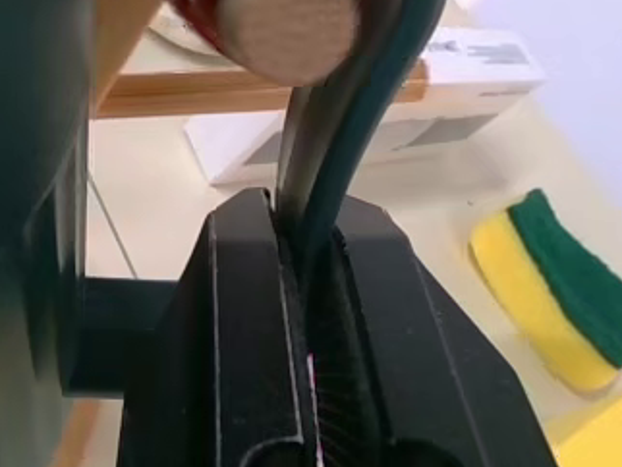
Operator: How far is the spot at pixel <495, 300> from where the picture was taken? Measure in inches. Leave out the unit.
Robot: 17.2
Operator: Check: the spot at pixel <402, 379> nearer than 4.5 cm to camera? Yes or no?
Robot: no
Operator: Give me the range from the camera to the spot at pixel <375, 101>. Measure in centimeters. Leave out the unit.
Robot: 6.7
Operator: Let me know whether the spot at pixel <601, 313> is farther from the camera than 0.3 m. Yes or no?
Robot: yes
